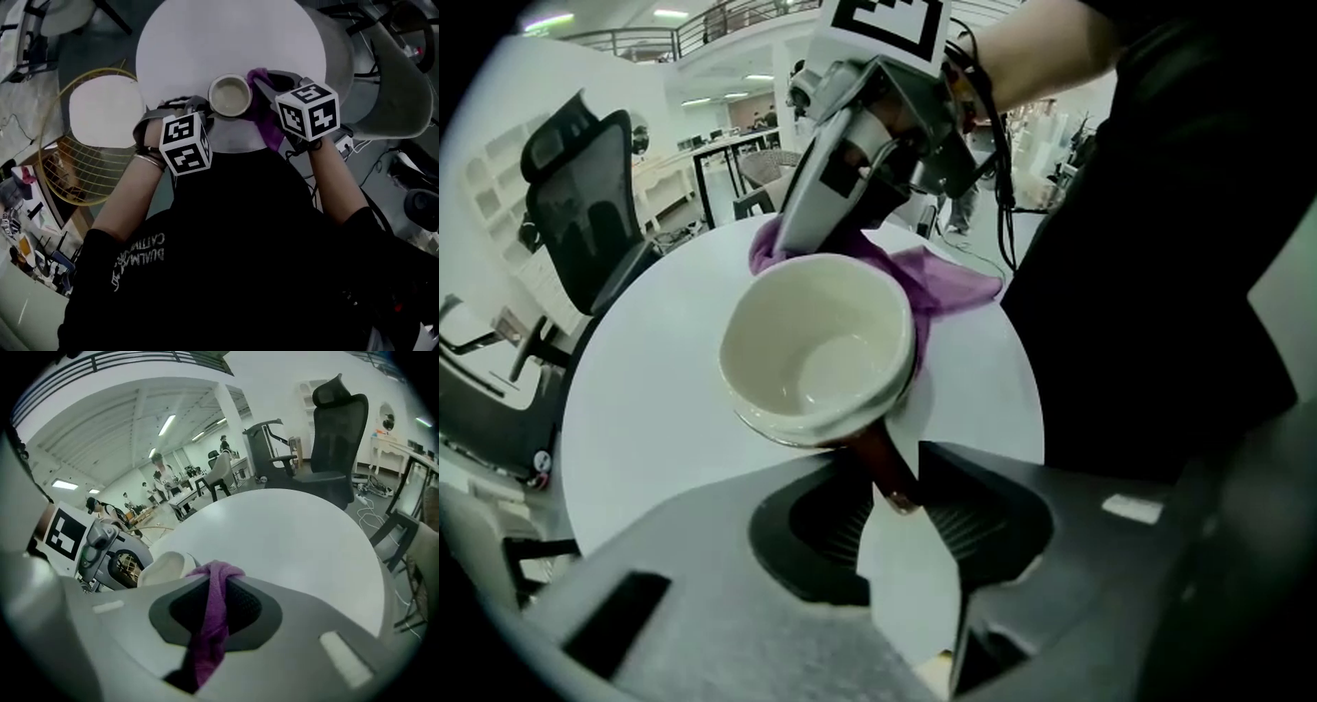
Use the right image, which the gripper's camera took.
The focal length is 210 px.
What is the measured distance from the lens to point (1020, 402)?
137mm

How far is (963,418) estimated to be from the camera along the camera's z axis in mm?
134

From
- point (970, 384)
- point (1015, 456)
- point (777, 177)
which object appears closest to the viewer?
point (1015, 456)

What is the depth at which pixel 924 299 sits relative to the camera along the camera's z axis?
0.618ft

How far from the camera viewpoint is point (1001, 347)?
6.46 inches

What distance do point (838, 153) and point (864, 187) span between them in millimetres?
24

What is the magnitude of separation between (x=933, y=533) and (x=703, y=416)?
0.176 m

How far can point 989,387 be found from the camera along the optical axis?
14.5cm

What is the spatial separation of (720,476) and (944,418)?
15.9cm

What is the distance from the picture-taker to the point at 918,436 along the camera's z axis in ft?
0.420

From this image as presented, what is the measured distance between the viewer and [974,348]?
0.539 feet

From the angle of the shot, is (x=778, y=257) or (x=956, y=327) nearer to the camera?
(x=778, y=257)

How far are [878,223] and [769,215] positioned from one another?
0.226 meters

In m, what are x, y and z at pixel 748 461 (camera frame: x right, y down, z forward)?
(-0.088, 0.075, 0.127)

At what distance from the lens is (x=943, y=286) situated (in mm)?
196

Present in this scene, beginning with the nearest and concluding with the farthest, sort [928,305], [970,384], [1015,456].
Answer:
[1015,456] < [970,384] < [928,305]

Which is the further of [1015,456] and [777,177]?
[777,177]

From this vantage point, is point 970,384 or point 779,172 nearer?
point 970,384

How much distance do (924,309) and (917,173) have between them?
0.351ft

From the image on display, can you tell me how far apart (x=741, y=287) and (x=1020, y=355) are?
0.913 ft

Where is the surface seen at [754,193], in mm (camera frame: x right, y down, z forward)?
(-359, -440, 483)

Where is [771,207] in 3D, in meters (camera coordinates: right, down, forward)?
(-0.319, -0.420, 0.536)

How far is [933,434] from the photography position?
12.8 centimetres
